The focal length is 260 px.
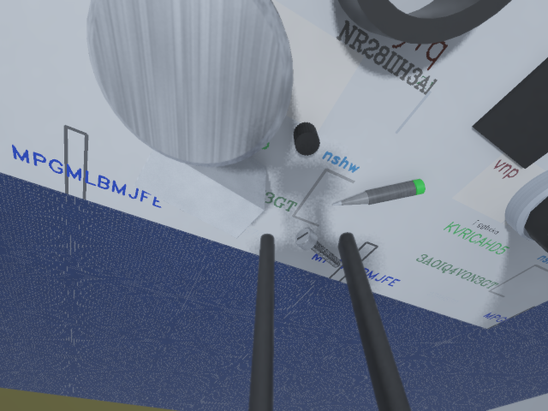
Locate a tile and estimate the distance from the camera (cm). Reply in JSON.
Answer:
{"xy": [521, 119], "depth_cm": 20.7}

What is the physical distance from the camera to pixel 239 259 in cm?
155.0

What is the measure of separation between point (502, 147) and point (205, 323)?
2.195 metres

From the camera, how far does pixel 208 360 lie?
2481 millimetres

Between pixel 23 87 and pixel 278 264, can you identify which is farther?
pixel 278 264

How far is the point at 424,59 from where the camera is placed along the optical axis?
18.4cm

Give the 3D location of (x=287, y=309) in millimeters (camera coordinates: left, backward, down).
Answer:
(-99, -1906, 776)

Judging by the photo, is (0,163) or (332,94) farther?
(0,163)

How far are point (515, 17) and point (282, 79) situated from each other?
19.1cm

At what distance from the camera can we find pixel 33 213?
1330mm

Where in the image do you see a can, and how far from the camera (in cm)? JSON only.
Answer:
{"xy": [193, 74], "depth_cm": 9.1}

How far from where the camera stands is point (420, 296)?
372mm

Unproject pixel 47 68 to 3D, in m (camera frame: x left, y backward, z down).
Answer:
(0.167, -0.188, -0.101)

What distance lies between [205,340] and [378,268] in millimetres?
2300

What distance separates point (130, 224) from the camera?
1.377m

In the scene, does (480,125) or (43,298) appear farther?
(43,298)

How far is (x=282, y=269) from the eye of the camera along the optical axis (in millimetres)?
1610

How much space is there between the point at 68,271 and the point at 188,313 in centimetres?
83.7

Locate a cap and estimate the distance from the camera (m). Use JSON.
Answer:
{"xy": [306, 139], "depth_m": 0.199}

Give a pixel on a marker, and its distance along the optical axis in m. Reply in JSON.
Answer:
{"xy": [386, 193], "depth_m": 0.242}

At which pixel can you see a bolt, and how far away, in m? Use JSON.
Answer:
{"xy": [310, 242], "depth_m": 0.272}

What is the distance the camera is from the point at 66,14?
0.169m
